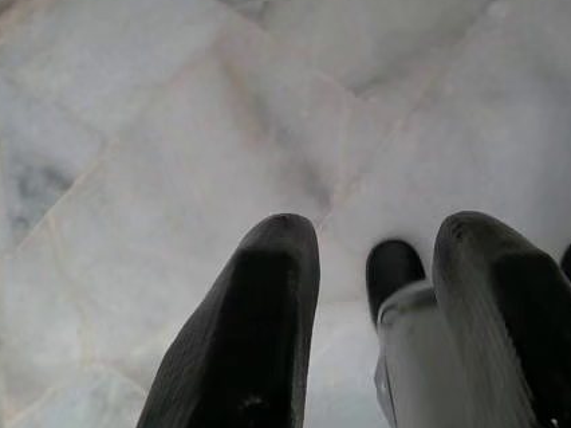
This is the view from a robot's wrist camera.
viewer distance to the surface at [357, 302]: 27 inches
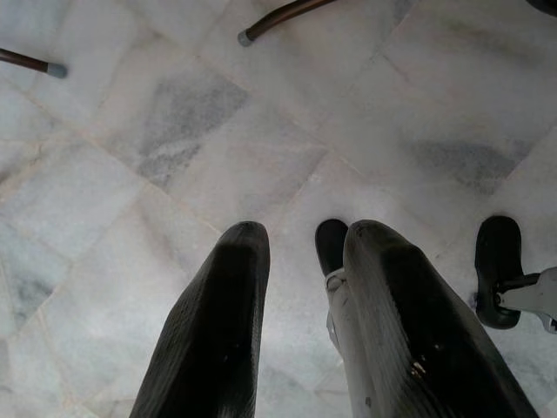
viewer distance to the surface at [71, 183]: 28 inches
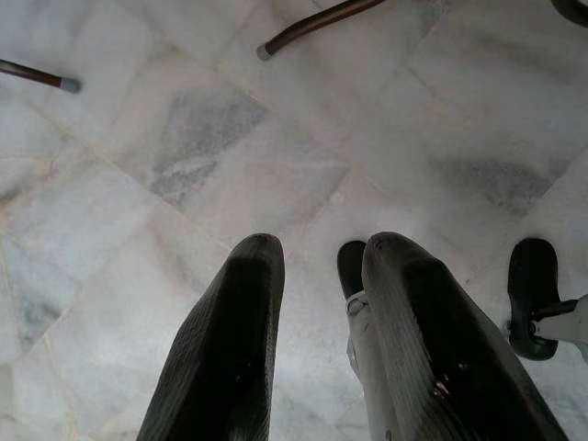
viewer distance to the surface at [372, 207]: 26 inches
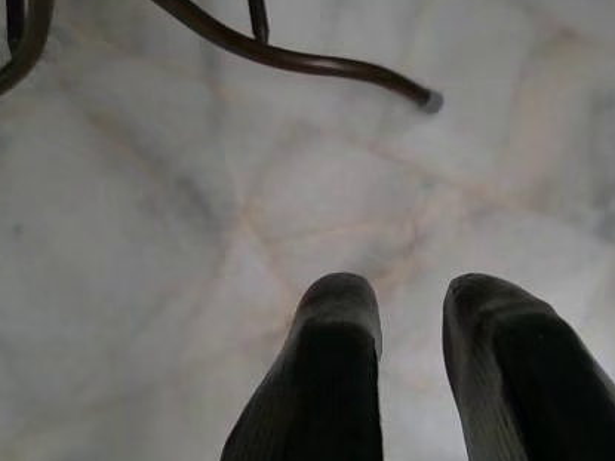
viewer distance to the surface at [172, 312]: 27 inches
